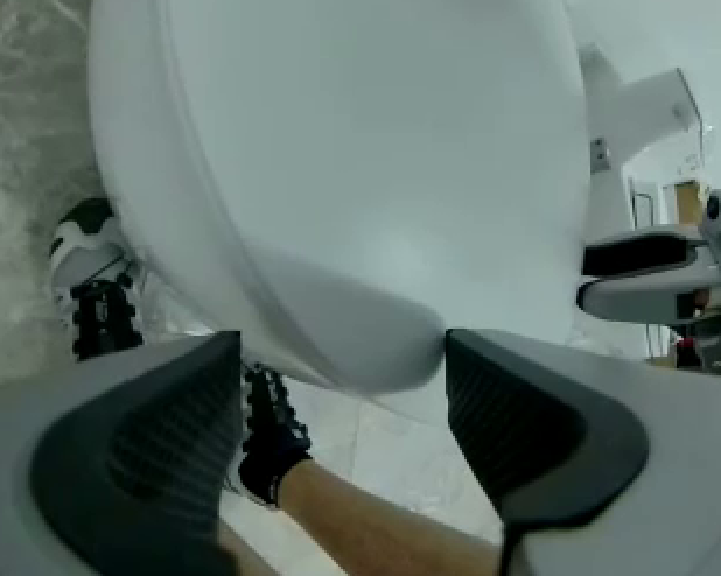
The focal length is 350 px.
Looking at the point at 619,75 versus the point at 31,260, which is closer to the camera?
the point at 31,260

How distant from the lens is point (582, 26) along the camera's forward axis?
2.194ft

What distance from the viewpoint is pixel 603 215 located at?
0.800 metres

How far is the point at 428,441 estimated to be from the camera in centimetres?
83.9

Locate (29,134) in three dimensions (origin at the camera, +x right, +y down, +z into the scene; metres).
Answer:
(-0.421, -0.157, 0.313)

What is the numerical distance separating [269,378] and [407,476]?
495mm

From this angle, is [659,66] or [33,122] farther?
[659,66]

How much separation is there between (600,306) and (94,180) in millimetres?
553

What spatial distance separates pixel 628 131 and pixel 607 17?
0.312 metres

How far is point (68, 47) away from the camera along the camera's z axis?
1.037 ft

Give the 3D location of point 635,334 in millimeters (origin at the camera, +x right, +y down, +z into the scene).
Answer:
(688, 162, 807)

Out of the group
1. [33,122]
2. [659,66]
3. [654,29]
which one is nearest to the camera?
[33,122]

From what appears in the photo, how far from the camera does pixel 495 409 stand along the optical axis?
0.262ft

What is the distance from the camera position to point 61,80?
1.057 feet

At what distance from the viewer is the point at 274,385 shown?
48.1cm

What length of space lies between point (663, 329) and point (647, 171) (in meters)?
0.437

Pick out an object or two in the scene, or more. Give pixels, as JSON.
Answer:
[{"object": "lid", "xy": [355, 87]}]

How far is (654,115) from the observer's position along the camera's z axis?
0.665 metres
